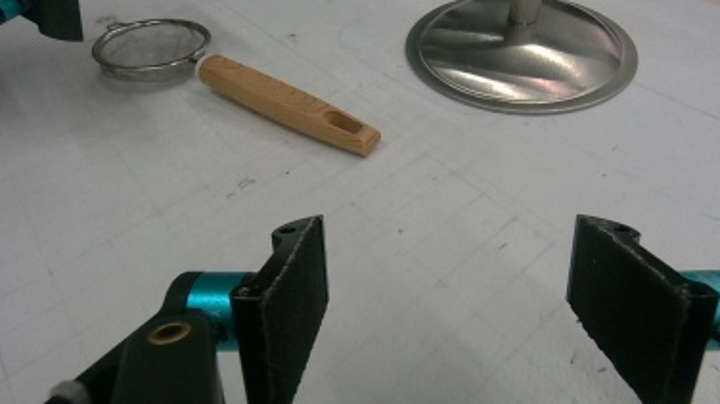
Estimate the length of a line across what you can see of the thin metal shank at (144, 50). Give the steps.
Actual size ~ 7.3 cm
Endpoints: (92, 50), (203, 50)
Size in the image = 203 - 92 = 111 px
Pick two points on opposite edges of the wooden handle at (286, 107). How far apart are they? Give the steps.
Actual size ~ 2.0 cm
Endpoints: (280, 121), (296, 88)
Size in the image = sqrt((296 - 280)**2 + (121 - 88)**2) = 37 px
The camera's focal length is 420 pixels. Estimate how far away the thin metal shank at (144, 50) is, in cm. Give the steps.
Depth = focal length * actual size / size in the image = 420 * 7.3 / 111 = 27.6 cm
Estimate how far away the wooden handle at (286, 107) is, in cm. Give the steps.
Depth = focal length * actual size / size in the image = 420 * 2.0 / 37 = 22.7 cm
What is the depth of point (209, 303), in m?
0.075
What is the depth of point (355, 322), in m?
0.158
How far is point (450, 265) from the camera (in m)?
0.172
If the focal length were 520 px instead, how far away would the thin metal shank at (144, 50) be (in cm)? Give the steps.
Depth = focal length * actual size / size in the image = 520 * 7.3 / 111 = 34.2 cm
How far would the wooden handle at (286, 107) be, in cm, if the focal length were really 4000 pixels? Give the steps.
Depth = focal length * actual size / size in the image = 4000 * 2.0 / 37 = 216.2 cm
